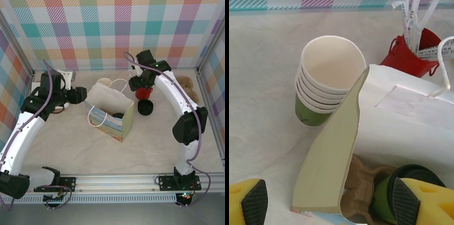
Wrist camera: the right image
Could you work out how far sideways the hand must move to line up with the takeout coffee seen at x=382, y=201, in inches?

Right 3 in.

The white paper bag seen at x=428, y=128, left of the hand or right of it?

Right.

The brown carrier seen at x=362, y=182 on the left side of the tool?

No.

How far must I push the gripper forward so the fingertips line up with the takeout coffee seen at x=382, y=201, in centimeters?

16 cm.

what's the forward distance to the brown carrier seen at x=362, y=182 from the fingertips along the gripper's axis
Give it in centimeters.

20 cm.

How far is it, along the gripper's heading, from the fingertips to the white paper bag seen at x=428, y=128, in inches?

6 in.

